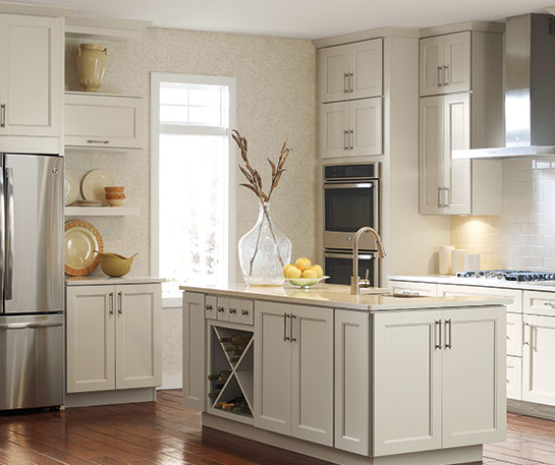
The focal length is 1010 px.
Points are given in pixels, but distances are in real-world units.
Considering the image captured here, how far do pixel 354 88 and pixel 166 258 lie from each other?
2.01m

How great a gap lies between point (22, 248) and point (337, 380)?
262cm

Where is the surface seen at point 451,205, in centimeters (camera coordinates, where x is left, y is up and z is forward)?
(-132, 21, 762)

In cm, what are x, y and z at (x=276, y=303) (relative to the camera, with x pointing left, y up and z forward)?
(1, -39, 548)

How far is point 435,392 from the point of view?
503cm

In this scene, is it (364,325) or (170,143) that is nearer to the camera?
(364,325)

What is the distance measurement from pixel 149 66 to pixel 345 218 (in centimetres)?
195

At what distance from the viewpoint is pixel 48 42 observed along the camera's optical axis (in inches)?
267

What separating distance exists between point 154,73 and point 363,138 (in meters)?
1.70

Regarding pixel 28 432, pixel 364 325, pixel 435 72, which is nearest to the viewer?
pixel 364 325

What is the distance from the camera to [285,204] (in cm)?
834

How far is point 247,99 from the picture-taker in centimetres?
816

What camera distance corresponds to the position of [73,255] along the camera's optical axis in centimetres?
727

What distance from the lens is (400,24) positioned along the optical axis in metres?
7.58

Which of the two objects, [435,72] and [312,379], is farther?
[435,72]

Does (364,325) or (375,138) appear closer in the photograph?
(364,325)

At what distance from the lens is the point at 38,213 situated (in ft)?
21.9

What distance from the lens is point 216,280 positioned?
319 inches

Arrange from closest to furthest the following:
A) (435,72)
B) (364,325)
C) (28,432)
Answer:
1. (364,325)
2. (28,432)
3. (435,72)

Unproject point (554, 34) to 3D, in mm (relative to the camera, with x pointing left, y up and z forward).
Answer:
(-1940, 1390, 7067)

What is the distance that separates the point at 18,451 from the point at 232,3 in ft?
10.7

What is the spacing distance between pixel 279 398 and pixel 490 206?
9.49 ft

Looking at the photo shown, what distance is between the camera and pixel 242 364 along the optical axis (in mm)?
5905
